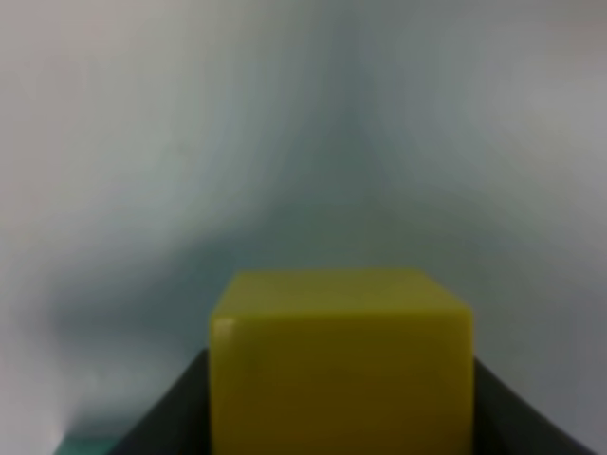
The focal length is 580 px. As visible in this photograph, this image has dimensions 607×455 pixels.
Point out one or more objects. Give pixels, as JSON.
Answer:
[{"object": "yellow block", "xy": [342, 360]}]

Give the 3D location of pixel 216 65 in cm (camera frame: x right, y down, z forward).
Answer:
(-2.2, -4.1, 14.7)

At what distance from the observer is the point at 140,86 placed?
5.77 inches

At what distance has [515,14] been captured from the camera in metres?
0.148

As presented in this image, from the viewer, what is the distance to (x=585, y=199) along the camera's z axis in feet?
0.508

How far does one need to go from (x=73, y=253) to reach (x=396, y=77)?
95 mm

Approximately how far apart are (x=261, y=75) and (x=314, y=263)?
51 mm

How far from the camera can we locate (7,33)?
144 millimetres

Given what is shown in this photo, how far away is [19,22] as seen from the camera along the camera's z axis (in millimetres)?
144

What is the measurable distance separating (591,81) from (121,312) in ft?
0.449

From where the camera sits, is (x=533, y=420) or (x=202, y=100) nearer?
(x=533, y=420)

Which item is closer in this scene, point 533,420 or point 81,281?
point 533,420

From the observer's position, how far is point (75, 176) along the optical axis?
5.86 inches

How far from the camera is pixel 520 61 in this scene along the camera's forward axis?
15.0 cm

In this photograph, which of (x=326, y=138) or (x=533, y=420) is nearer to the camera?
(x=533, y=420)

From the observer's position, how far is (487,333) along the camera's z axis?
0.158 metres

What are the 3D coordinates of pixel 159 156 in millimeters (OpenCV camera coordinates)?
(-37, -18, 149)

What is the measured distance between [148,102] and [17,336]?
0.232 feet
